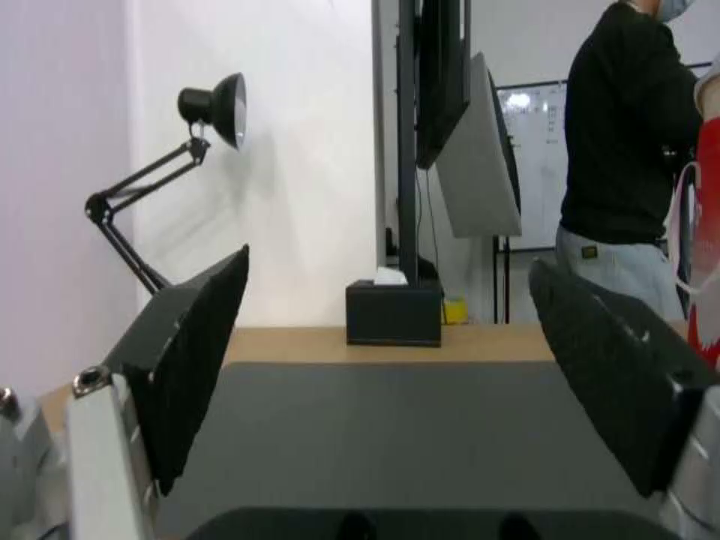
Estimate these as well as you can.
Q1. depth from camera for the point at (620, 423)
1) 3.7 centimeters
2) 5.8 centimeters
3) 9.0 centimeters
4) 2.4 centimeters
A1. 3

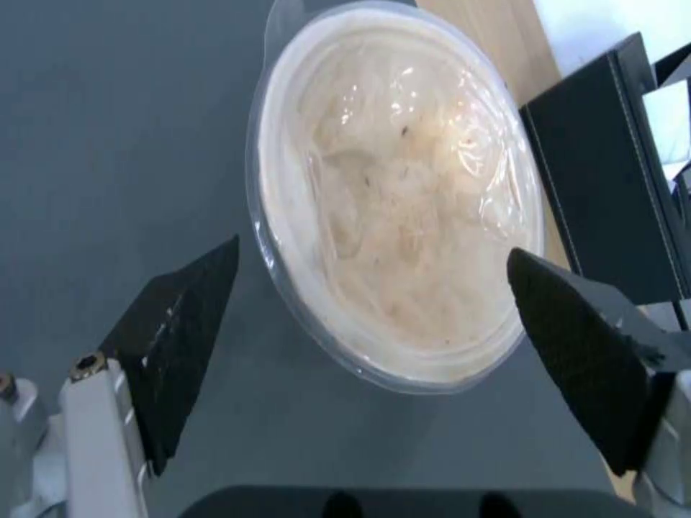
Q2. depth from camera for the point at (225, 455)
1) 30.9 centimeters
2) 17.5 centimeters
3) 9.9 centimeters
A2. 2

